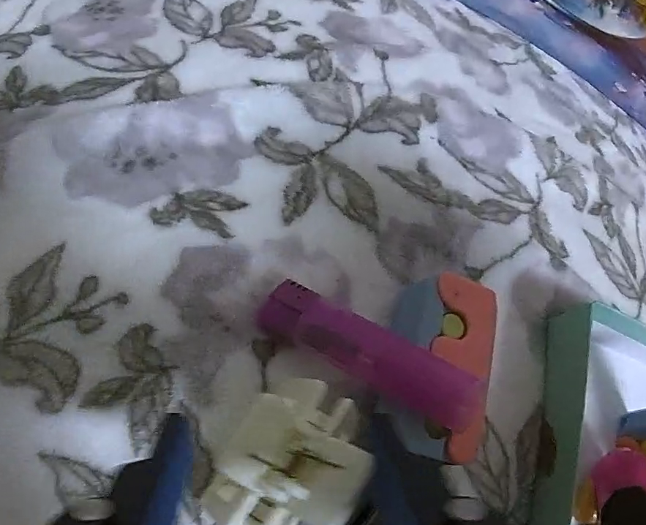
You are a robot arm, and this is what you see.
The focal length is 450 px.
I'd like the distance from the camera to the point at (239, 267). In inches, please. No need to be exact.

I'd say 6 inches.

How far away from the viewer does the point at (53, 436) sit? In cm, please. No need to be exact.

About 12 centimetres.

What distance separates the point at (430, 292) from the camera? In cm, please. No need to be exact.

Depth: 16 centimetres.

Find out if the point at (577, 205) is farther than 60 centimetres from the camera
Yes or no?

no

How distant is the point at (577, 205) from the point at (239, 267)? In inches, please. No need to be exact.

It comes to 8 inches.

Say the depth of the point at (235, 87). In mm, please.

It's 196 millimetres away.

